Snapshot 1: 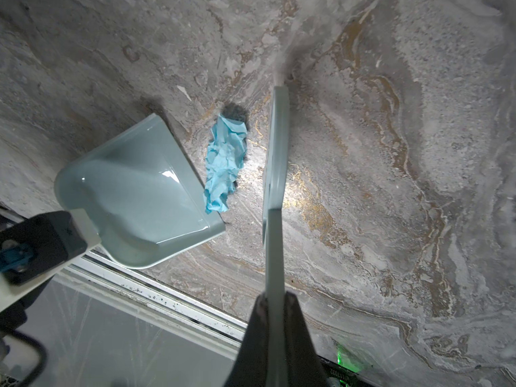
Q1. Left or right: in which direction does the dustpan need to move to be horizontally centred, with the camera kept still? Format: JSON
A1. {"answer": "right"}

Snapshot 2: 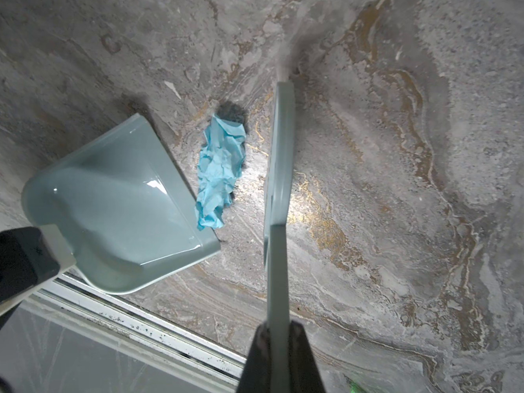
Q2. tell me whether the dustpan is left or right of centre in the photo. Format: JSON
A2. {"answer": "left"}

